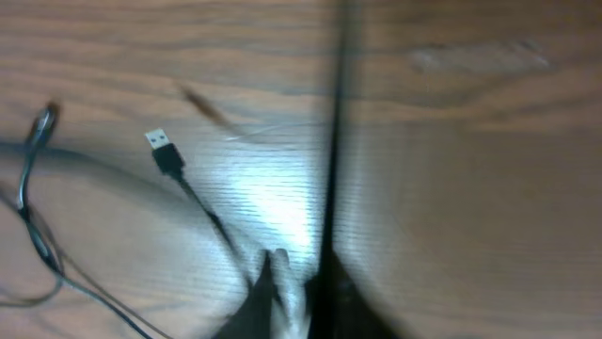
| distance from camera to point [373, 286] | 10.2 inches |
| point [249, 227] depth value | 10.0 inches |
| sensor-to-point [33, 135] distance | 9.9 inches |
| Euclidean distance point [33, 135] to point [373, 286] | 12.3 inches |
